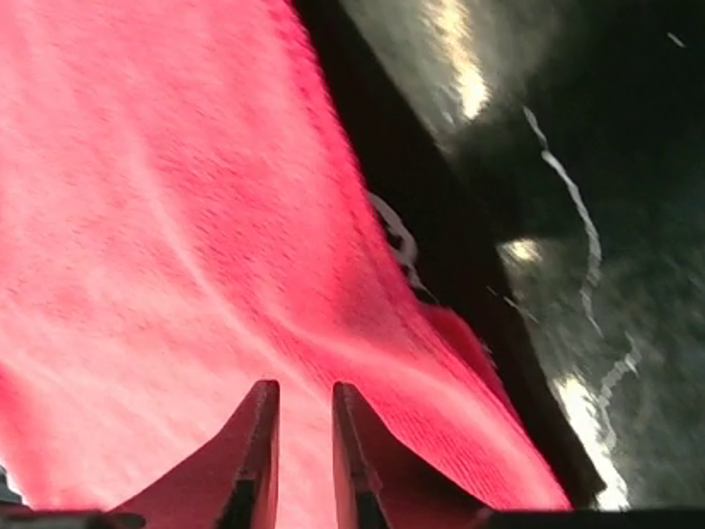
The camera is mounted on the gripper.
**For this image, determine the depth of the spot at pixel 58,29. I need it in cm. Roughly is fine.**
17 cm.

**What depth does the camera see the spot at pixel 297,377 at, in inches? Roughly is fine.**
7 in.

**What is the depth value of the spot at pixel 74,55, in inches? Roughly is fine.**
7 in.

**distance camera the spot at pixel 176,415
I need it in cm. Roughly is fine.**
23 cm.

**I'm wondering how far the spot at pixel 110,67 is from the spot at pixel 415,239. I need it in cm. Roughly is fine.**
9 cm.

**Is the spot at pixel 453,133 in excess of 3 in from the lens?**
Yes.

